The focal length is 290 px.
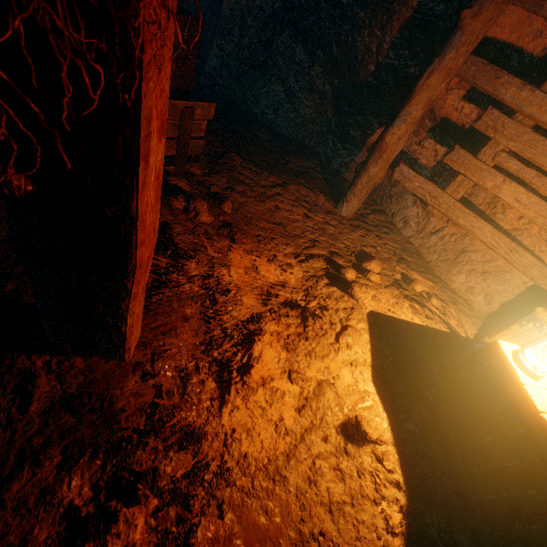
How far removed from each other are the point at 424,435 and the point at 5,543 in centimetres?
271

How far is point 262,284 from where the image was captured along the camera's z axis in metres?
3.12

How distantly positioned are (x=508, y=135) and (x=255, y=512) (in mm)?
4566

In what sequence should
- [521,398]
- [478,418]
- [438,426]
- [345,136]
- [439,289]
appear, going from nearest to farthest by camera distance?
[521,398] < [478,418] < [438,426] < [439,289] < [345,136]

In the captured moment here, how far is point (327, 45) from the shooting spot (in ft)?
15.8

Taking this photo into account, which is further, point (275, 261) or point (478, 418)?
point (275, 261)

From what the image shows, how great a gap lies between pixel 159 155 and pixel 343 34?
5141mm

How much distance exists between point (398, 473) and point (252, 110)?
6284 mm

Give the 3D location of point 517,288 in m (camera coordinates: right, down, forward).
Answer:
(3.31, 0.21, 3.92)

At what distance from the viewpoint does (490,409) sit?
7.29 ft

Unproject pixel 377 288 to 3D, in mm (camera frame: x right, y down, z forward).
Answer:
(1268, 187, 3533)

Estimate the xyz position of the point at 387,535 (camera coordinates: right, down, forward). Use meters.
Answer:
(0.76, 1.76, 1.94)

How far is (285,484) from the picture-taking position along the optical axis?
6.41 ft

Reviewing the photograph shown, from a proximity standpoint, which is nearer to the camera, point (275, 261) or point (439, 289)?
point (275, 261)

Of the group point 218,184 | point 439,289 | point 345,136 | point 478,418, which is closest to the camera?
point 478,418

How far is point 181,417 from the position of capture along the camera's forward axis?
194cm

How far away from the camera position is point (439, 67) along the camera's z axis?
332 centimetres

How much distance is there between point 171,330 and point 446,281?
4.13m

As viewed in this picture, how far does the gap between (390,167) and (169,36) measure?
5.08 metres

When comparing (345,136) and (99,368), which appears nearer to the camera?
(99,368)

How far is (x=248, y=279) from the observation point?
3.08m

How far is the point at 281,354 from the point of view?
255 cm

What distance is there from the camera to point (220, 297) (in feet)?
9.02
